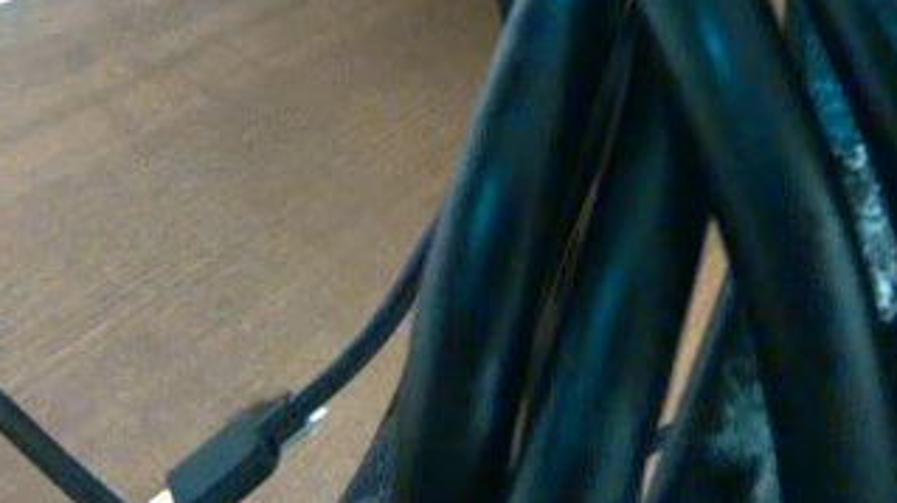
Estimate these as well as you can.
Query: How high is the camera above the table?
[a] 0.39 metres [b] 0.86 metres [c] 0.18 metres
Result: a
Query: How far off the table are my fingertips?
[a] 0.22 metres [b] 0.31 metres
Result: b
